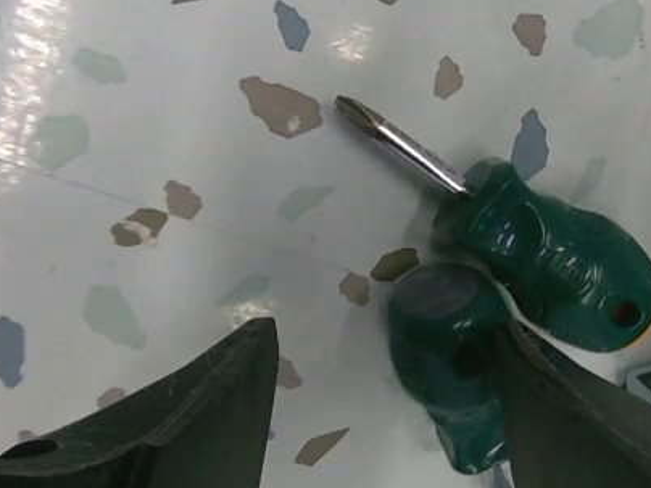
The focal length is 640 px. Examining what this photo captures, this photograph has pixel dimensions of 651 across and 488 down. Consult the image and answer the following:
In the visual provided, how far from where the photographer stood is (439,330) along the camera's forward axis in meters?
0.146

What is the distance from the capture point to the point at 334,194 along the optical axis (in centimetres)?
16.5

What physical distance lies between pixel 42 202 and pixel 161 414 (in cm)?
8.7

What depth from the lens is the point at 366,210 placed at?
16.8cm

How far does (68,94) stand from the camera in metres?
0.150

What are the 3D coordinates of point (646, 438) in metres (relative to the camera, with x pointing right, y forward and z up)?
(0.040, 0.074, -0.024)

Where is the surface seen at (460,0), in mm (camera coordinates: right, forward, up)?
(33, 153, 59)

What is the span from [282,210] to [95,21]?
60 millimetres

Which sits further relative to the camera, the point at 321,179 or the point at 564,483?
the point at 321,179

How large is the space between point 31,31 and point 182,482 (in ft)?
0.353

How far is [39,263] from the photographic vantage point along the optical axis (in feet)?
0.531

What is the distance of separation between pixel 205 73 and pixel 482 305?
0.278ft

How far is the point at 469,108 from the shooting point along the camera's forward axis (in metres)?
0.162

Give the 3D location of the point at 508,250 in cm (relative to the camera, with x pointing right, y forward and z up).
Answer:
(4.4, 14.8, -0.2)

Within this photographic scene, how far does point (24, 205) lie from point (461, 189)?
10.5cm

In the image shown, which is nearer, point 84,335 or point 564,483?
point 564,483

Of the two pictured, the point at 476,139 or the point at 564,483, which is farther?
the point at 476,139

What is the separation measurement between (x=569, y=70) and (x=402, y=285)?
0.072 meters

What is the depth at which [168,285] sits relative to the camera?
168 mm

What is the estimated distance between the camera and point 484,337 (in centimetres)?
14.6

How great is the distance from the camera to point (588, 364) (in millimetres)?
195
